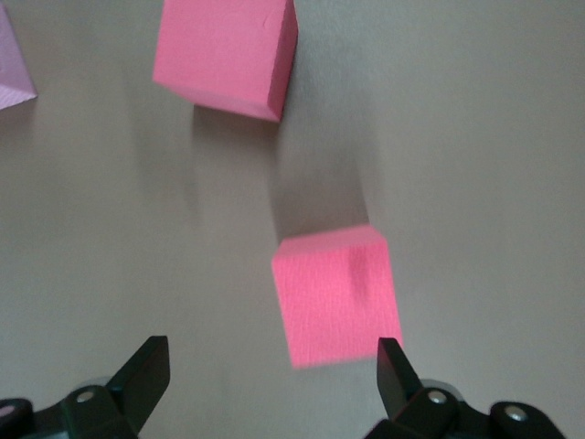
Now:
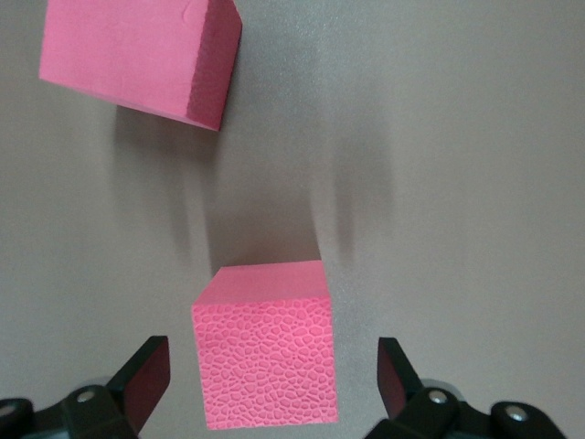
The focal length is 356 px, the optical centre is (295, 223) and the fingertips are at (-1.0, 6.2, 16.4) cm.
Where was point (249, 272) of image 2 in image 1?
[309, 239]
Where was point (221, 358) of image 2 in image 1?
[299, 304]
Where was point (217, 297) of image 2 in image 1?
[290, 253]
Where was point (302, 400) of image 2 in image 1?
[370, 334]
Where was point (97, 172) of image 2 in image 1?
[178, 161]
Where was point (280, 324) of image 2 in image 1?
[346, 271]
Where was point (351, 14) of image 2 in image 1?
[390, 16]
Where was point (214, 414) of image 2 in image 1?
[294, 350]
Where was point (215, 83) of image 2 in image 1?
[282, 79]
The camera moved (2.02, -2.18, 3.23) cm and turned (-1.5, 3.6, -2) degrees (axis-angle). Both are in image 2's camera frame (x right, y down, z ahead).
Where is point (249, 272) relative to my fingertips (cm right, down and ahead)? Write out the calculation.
Same point in image 1: (309, 239)
Lens distortion: small
With the camera's turn undone = (309, 239) rotated by (1.5, -3.6, 2) degrees = (286, 230)
Disparity in y = 230 - 272 = -42 px
Pixels from centre = 230 - 223 = 7 px
Depth = (focal length * move down - pixels from centre * move ahead) / disparity = (356 * (-2.18) - 7 * 3.23) / (-42) = (-776.08 - 22.61) / (-42) = -798.69 / (-42) = 19.0 cm
Right of the camera = (x - centre x) * depth / focal length = (249 - 295) * 19.0 / 356 = -2.5 cm
Down from the camera = (y - centre y) * depth / focal length = (272 - 223) * 19.0 / 356 = 2.6 cm
From the fingertips = (right, down, depth) - fingertips = (-2.5, 2.6, 19.0) - (-1.0, 6.2, 16.4) = (-1.5, -3.6, 2.6) cm
Would the fingertips close on that exact spot? no
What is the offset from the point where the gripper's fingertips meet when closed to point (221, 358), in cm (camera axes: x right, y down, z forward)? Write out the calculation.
Same point in image 1: (299, 304)
Lens distortion: small
With the camera's turn undone = (299, 304) rotated by (1.5, -3.6, 2) degrees = (274, 294)
Disparity in y = 294 - 358 = -64 px
Pixels from centre = 294 - 223 = 71 px
Depth = (focal length * move down - pixels from centre * move ahead) / disparity = (356 * (-2.18) - 71 * 3.23) / (-64) = (-776.08 - 229.33) / (-64) = -1005.41 / (-64) = 15.7 cm
Right of the camera = (x - centre x) * depth / focal length = (221 - 295) * 15.7 / 356 = -3.3 cm
Down from the camera = (y - centre y) * depth / focal length = (358 - 223) * 15.7 / 356 = 6.0 cm
From the fingertips = (right, down, depth) - fingertips = (-3.3, 6.0, 15.7) - (-1.0, 6.2, 16.4) = (-2.3, -0.2, -0.7) cm
Would the fingertips close on that exact spot? maybe
